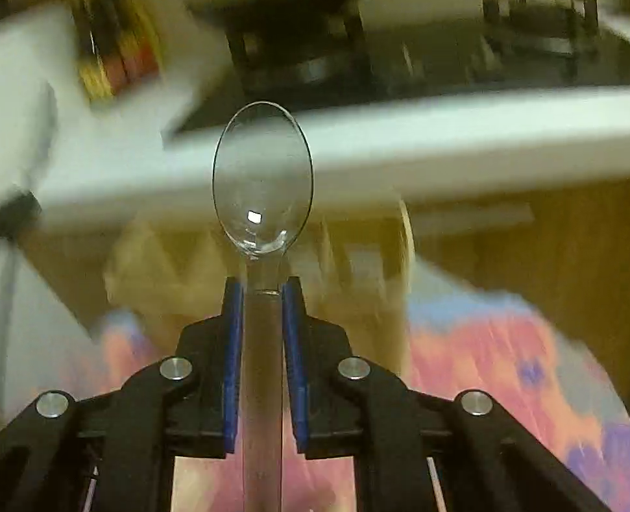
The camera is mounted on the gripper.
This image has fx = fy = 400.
> The spot at [96, 137] and the spot at [496, 256]: which one is nearer to the camera?
the spot at [496, 256]
> camera to the spot at [523, 341] distance pls
Measure in mm.
299 mm
> The spot at [81, 334] and the spot at [45, 84]: which is further from the camera?
the spot at [81, 334]
